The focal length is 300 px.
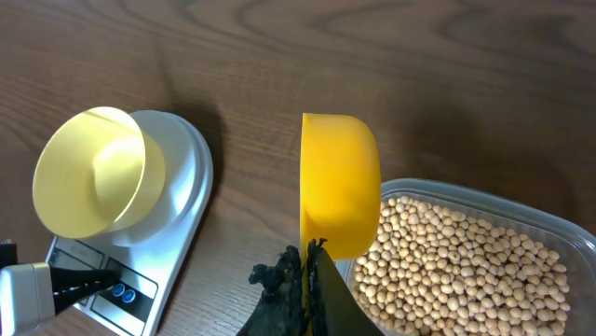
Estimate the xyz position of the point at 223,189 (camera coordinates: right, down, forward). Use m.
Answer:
(-0.076, 0.025, 0.320)

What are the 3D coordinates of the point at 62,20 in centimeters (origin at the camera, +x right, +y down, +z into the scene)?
(-35.2, -22.2, 45.4)

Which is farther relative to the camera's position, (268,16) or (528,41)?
(268,16)

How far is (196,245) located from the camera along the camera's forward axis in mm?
311

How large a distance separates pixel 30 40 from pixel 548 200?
686 mm

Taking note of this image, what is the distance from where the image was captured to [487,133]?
27.5 centimetres

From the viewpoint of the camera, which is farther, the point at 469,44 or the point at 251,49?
the point at 251,49

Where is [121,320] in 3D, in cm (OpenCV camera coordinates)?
(-16.9, 14.9, 29.1)

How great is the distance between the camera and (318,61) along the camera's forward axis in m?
0.335

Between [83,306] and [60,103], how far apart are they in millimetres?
272

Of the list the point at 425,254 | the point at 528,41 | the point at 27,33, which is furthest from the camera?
the point at 27,33

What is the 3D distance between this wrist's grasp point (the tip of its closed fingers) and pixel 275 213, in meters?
0.207

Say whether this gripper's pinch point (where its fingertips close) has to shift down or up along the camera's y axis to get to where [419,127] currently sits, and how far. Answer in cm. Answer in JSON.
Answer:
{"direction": "up", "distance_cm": 7.2}

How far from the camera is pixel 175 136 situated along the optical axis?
303mm

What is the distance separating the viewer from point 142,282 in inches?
11.43

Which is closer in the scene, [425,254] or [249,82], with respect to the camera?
[425,254]

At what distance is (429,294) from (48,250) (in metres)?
0.405

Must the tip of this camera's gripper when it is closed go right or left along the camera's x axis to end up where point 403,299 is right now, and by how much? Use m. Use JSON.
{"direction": "right", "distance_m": 0.077}

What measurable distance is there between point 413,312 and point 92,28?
0.531 m

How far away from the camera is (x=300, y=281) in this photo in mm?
78

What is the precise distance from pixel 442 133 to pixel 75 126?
35.1 cm

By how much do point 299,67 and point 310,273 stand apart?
0.963 ft

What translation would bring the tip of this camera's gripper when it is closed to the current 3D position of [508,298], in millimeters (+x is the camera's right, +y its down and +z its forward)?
(139, 51, 100)

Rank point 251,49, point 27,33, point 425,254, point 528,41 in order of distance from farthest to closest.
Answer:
point 27,33
point 251,49
point 528,41
point 425,254

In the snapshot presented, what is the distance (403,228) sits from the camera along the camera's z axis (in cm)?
22.1

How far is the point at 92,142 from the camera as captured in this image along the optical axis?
30.5 cm

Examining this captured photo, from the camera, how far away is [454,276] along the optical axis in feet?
0.675
